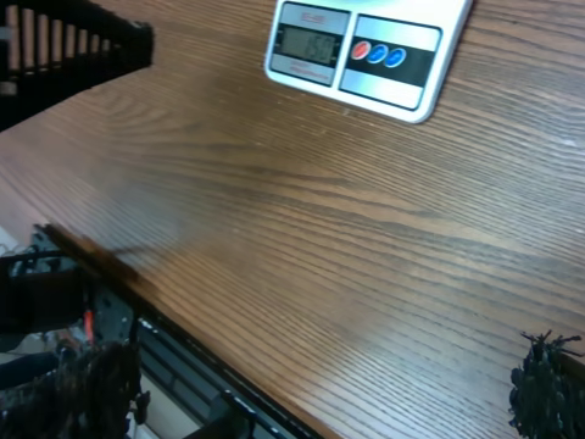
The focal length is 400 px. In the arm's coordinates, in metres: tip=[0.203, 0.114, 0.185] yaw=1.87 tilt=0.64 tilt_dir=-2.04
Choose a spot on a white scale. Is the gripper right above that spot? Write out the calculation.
White scale: at (358, 50)
Spot straight below the gripper: (471, 271)
Gap right in the picture ~ -0.077 m
Gap up in the picture ~ 0.160 m
Picture right, in the arm's axes = (cos(yaw), sin(yaw)) = (cos(1.87), sin(1.87)) = (-0.295, 0.956)
Picture up, in the arm's axes = (-sin(yaw), cos(yaw)) = (-0.956, -0.295)
Move = gap right * picture right + gap up * picture up = -0.077 * (-0.295, 0.956) + 0.160 * (-0.956, -0.295) = (-0.130, -0.121) m
Target = tip + move = (0.203, 0.114) + (-0.130, -0.121) = (0.073, -0.007) m
Length of the move = sqrt((-0.130)**2 + (-0.121)**2) = 0.178 m
Lined up (within 0.02 m)? 0.178 >= 0.02, so no
